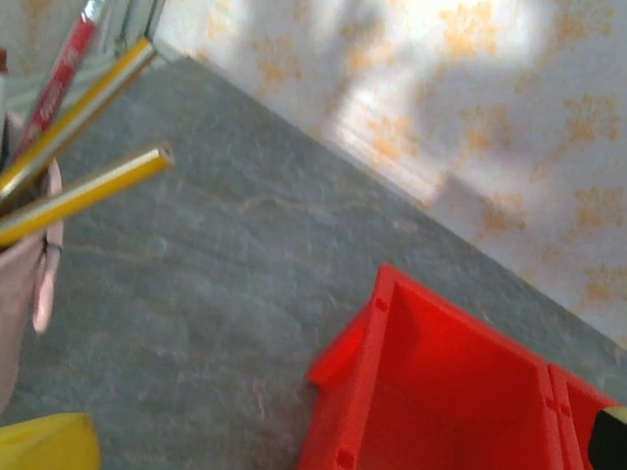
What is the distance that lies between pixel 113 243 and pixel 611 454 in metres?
0.28

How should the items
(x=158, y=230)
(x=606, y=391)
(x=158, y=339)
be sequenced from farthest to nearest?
(x=606, y=391)
(x=158, y=230)
(x=158, y=339)

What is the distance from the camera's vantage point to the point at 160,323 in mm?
282

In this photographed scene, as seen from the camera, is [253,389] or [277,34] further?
[277,34]

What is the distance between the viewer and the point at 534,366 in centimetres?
28.7

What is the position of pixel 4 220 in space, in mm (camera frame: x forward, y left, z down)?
(144, 87, -4)

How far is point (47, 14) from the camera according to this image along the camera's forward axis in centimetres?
41.6

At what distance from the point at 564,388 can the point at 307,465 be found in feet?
0.52

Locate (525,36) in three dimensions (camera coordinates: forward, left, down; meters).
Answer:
(0.437, -0.188, -0.176)

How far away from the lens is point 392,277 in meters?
0.28

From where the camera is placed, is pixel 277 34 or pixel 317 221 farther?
pixel 277 34

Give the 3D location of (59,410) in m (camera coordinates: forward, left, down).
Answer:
(0.226, 0.114, 0.079)

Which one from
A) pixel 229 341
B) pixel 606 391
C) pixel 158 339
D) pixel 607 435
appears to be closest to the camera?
pixel 607 435

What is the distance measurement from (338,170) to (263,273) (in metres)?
0.18

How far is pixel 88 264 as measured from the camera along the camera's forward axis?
0.942ft

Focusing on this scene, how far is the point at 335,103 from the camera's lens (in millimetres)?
522

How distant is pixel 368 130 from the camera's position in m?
0.53

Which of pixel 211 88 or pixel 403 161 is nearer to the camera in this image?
pixel 211 88

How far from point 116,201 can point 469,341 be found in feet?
0.79

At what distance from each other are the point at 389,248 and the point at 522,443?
211 mm

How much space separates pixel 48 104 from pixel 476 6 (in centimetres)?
38.8

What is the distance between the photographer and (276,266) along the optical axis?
0.36 m

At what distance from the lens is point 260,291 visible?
0.34 metres
